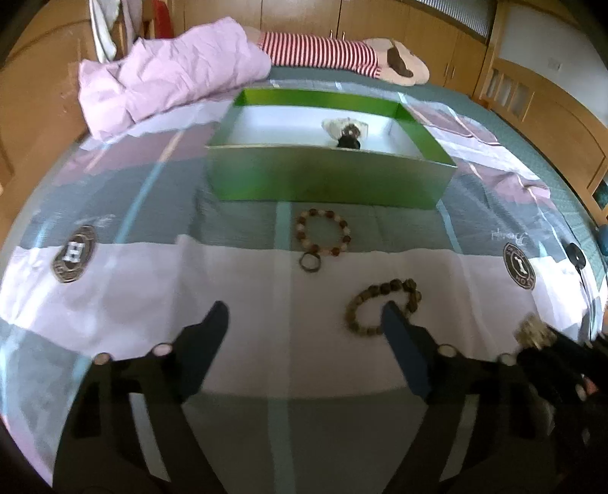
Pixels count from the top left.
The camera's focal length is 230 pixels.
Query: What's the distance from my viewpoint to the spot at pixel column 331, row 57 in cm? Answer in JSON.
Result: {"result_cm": 73.6}
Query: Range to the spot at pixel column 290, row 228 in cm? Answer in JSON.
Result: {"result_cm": 23.2}
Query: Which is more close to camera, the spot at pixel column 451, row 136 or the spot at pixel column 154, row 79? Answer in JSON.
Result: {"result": "spot at pixel column 154, row 79"}
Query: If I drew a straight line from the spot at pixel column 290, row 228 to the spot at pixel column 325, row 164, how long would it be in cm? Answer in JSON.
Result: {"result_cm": 7.2}
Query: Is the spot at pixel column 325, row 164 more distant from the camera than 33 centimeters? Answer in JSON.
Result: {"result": false}
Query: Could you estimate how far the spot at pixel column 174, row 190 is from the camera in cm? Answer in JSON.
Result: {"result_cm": 25.5}
